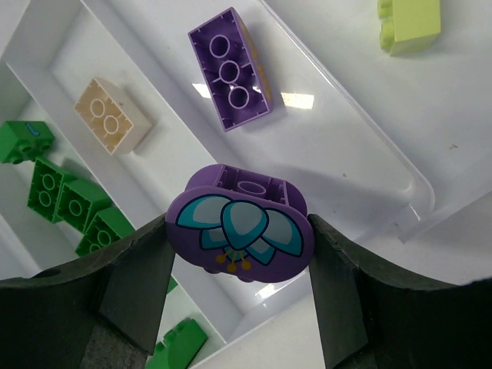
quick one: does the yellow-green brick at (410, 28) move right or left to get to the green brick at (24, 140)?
left
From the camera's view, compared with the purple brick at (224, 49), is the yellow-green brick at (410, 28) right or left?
right
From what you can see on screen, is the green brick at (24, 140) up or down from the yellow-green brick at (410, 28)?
down
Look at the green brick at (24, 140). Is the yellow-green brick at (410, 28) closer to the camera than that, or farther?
closer
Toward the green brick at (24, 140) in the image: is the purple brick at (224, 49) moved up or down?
down
